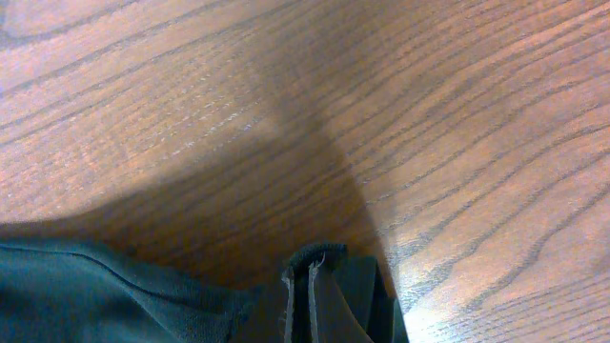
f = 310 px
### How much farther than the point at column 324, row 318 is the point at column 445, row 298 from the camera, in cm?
About 10.5 cm.

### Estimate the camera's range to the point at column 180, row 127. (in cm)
Estimated at 17.9 cm.

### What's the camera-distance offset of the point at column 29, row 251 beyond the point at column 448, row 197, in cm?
2.8 cm more distance.

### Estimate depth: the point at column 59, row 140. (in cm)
Maybe 19.0 cm.

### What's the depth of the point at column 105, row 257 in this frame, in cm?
About 18.4 cm from the camera.

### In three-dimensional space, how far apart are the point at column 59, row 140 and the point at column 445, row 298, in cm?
I get 24.6 cm.

